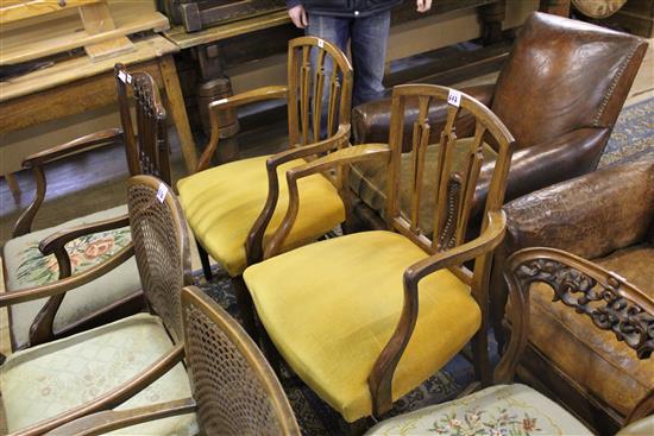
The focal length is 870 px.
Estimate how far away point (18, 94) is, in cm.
272.7
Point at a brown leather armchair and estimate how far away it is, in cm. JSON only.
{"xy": [532, 106], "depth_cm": 247.5}
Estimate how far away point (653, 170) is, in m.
2.14
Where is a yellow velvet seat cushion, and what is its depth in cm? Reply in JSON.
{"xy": [358, 315], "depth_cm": 190.8}
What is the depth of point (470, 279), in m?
1.97
